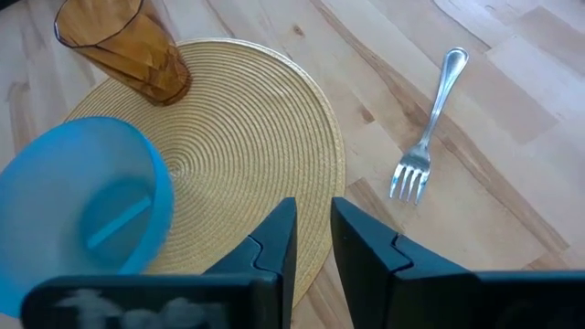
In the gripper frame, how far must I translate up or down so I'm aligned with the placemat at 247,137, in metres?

down by 0.029 m

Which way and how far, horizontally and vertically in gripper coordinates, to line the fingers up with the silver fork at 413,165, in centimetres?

right by 10.1 cm, down by 4.2 cm

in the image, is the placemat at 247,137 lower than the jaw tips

no

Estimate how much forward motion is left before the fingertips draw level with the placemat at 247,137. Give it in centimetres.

21.0 cm

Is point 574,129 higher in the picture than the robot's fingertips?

yes

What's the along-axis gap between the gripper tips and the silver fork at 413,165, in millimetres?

159 mm

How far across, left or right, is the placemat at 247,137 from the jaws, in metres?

left by 0.058 m

